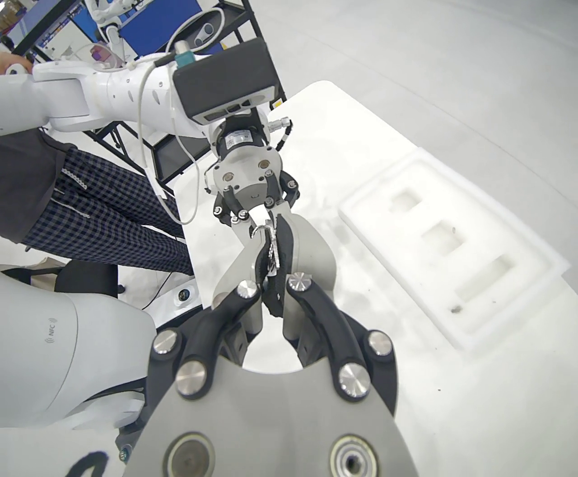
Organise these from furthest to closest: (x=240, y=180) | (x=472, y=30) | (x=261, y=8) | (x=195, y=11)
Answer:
(x=261, y=8), (x=195, y=11), (x=472, y=30), (x=240, y=180)

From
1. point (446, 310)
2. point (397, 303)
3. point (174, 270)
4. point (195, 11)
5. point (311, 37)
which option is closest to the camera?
point (446, 310)

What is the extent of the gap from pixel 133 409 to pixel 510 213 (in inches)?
31.59

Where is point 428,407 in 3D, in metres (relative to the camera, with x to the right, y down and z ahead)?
(0.224, 0.263, 0.300)

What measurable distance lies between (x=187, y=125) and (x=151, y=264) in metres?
0.746

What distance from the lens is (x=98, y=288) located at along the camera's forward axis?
0.851m

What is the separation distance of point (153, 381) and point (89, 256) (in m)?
0.871

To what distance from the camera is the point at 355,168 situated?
0.490 meters

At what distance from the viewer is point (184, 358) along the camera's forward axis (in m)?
0.062

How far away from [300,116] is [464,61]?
4.561 ft

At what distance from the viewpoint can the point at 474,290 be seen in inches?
12.11

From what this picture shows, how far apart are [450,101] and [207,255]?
1.485 metres

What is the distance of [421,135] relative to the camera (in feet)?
3.589

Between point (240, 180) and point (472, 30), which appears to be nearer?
point (240, 180)

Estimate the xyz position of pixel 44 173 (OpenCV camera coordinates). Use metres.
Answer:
(-0.631, -0.159, 0.539)

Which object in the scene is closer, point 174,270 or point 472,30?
point 174,270

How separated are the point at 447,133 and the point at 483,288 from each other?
3.615ft

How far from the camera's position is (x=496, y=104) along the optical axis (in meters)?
1.001

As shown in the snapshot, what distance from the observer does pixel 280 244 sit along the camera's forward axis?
118 mm

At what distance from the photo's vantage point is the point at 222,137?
0.243m

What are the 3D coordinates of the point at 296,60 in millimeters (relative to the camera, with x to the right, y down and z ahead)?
(141, -1447, 1745)

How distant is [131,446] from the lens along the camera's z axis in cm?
68.9

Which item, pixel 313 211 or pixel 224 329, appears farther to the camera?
pixel 313 211
